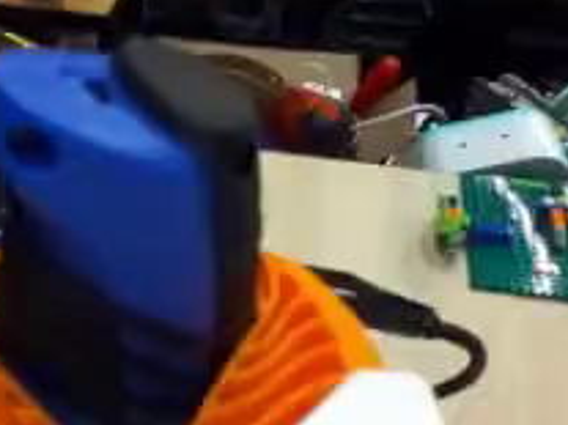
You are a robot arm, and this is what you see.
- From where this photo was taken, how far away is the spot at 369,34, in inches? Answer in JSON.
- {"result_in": 110.3}
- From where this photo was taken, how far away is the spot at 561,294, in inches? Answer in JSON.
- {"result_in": 31.4}
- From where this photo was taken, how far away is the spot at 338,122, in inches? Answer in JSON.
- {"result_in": 47.7}
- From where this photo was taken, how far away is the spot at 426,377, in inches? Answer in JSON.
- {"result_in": 27.7}
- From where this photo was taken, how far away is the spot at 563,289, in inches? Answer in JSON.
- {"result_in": 31.7}
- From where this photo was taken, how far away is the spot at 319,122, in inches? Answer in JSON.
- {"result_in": 47.7}
